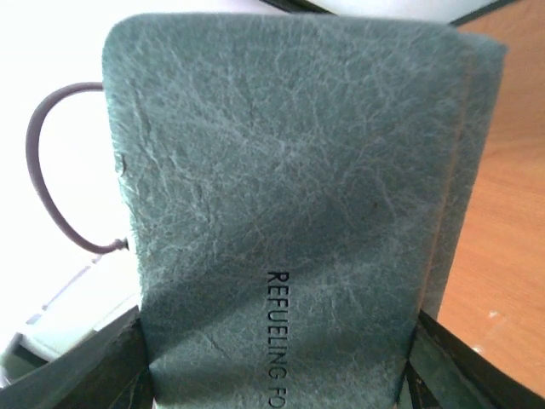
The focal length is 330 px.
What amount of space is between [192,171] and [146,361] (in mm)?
51

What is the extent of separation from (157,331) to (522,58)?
50.9 cm

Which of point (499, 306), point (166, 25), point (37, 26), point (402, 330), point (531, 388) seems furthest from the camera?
point (37, 26)

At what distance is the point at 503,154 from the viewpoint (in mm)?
378

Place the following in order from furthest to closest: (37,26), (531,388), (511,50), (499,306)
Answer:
(37,26)
(511,50)
(499,306)
(531,388)

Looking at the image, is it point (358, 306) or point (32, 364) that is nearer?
point (358, 306)

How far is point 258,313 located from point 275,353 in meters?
0.012

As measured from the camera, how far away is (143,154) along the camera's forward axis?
0.061m

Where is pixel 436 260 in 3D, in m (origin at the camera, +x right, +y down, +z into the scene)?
(0.037, 0.013, 0.075)

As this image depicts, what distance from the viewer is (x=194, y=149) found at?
0.060 metres

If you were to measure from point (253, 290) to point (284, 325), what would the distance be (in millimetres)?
12

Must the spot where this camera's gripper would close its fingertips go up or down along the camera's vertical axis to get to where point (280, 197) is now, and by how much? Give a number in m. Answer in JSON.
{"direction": "up", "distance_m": 0.034}

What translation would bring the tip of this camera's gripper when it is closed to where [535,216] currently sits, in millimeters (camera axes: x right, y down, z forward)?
(251, -19, 221)

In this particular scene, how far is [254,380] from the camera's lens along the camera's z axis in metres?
0.080

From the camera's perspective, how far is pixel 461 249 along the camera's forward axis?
15.20 inches

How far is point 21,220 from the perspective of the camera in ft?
1.931

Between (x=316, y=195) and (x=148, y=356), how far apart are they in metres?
0.058

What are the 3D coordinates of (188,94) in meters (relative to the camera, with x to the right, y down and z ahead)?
(-0.014, -0.019, 0.057)

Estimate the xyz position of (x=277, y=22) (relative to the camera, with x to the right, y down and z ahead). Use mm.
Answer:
(1, -29, 54)

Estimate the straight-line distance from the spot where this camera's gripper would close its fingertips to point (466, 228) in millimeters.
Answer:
373

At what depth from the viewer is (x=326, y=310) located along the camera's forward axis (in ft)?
0.239

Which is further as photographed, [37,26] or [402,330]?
[37,26]

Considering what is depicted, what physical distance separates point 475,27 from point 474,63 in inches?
23.10

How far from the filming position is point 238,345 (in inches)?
3.01

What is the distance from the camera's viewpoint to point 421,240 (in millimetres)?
66

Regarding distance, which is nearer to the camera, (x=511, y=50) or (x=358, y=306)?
(x=358, y=306)

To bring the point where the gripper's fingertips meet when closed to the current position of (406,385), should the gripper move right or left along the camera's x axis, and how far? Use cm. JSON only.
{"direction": "right", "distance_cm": 3.2}
